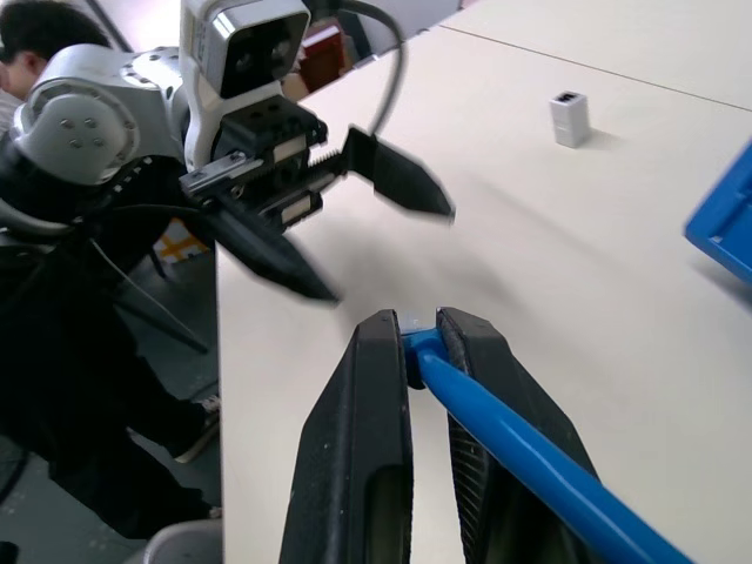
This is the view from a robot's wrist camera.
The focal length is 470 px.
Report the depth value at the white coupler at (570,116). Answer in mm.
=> 322 millimeters
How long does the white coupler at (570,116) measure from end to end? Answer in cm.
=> 3.9 centimeters
